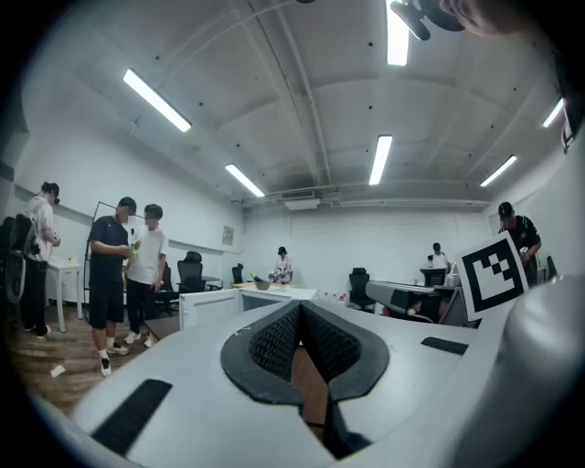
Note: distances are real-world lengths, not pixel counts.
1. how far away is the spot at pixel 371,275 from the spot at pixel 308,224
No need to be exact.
2.4 m
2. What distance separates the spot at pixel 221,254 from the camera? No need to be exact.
4.0 m
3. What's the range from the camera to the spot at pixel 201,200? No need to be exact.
3.3 m
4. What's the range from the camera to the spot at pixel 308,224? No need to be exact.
4.3 m
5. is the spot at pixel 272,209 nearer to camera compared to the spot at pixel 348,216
no
